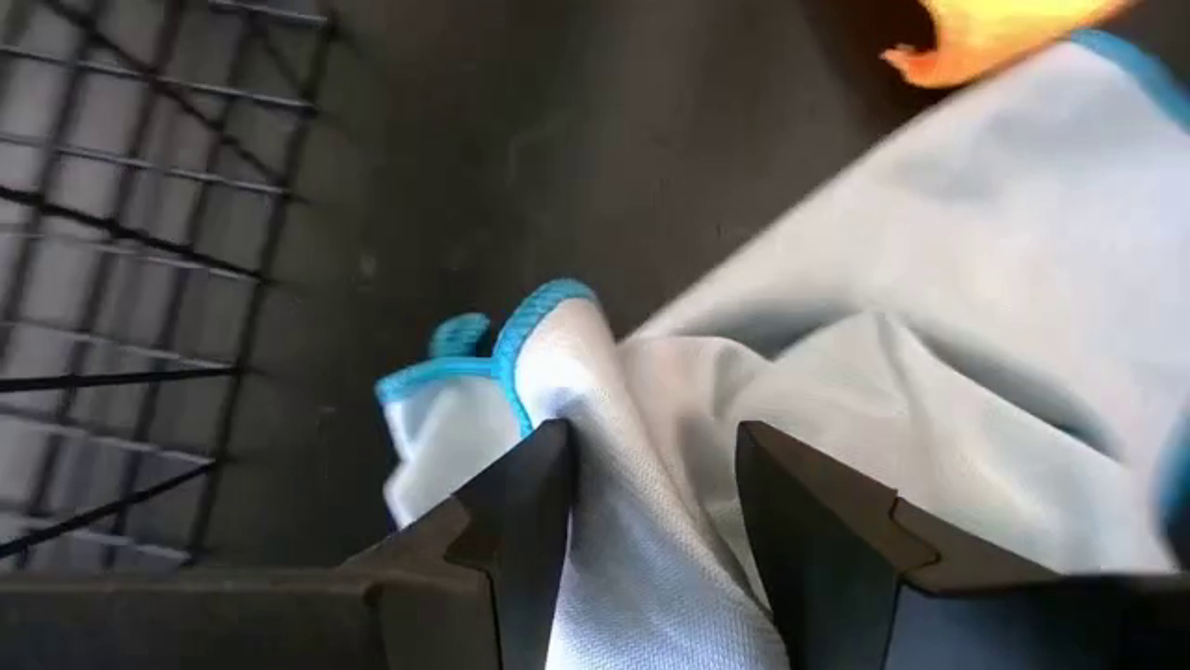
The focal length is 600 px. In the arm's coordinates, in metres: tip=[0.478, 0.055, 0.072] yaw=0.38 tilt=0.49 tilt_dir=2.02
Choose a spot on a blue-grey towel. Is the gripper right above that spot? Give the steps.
Blue-grey towel: at (649, 486)
Spot straight below the gripper: (656, 445)
Error right in the picture ≈ -0.002 m
Error up in the picture ≈ -0.007 m
Picture right, in the arm's axes = (cos(yaw), sin(yaw)) = (cos(0.38), sin(0.38)) = (0.929, 0.371)
Picture up, in the arm's axes = (-sin(yaw), cos(yaw)) = (-0.371, 0.929)
Move = error right · picture right + error up · picture up = -0.002 · (0.929, 0.371) + (-0.007) · (-0.371, 0.929) = (0.001, -0.007) m
Target = tip + move = (0.478, 0.055) + (0.001, -0.007) = (0.479, 0.048) m
Length of the move = √(0.001² + (-0.007)²) = 0.007 m
Lined up (within 0.02 m)? 0.007 < 0.02, so yes
